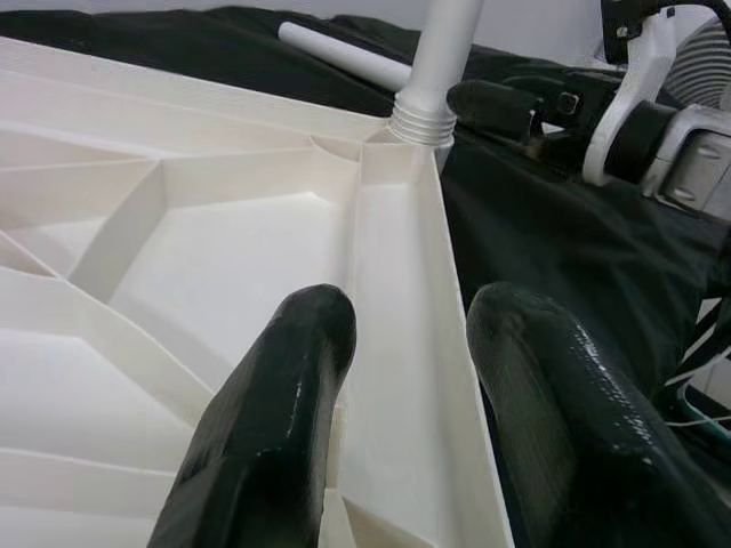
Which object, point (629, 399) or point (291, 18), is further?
point (291, 18)

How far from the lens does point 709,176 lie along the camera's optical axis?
0.251 meters

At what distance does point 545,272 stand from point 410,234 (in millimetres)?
119

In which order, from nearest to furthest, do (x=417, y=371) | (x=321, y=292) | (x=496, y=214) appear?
(x=321, y=292), (x=417, y=371), (x=496, y=214)

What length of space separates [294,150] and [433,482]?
0.208 m

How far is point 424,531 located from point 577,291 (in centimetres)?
24.3

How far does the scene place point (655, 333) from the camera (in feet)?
1.031

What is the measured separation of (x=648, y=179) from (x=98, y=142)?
327 millimetres

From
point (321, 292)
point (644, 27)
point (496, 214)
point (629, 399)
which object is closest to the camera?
point (629, 399)

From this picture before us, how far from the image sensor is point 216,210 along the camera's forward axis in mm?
261

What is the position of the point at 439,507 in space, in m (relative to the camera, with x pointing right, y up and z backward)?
(0.021, -0.071, -0.142)

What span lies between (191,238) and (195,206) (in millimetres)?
30

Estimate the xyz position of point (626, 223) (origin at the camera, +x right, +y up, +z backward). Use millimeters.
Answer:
(229, 49, -415)

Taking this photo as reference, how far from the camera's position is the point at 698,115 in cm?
25.2

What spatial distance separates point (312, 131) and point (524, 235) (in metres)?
0.180

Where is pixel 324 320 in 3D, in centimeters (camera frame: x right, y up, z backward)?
(-0.8, -0.8, -8.1)

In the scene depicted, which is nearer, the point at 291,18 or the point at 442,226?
the point at 442,226

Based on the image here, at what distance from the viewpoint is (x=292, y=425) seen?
5.9 cm

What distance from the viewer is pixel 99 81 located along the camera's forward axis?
0.899ft

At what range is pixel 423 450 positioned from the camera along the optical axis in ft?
0.519

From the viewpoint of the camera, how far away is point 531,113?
28.1cm

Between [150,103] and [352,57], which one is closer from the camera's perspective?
[150,103]

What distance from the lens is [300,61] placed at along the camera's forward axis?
1.574ft
